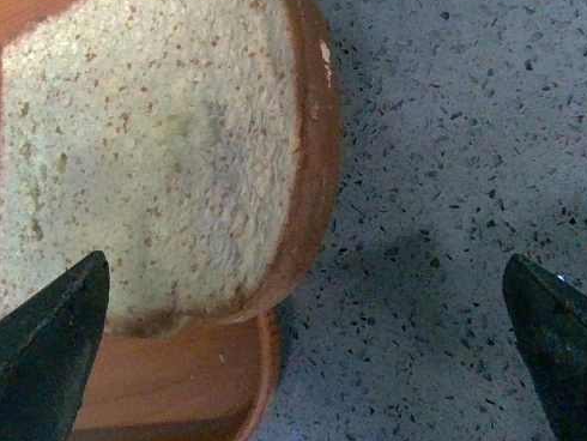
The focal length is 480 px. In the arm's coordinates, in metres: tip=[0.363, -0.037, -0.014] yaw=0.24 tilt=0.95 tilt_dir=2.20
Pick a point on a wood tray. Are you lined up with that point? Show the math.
Wood tray: at (199, 385)
Where the gripper would land if lowered vertically: (324, 272)
Error right in the image ~ -0.054 m
Error up in the image ~ -0.030 m
Image right, in the arm's axes = (cos(yaw), sin(yaw)) = (cos(0.24), sin(0.24)) = (0.971, 0.238)
Image up, in the arm's axes = (-sin(yaw), cos(yaw)) = (-0.238, 0.971)
Move = error right * image right + error up * image up = -0.054 * (0.971, 0.238) + (-0.030) * (-0.238, 0.971) = (-0.045, -0.042) m
Target = tip + move = (0.363, -0.037) + (-0.045, -0.042) = (0.318, -0.079) m
Length of the move = sqrt((-0.045)**2 + (-0.042)**2) = 0.062 m
Lined up (within 0.02 m)? 0.062 >= 0.02, so no
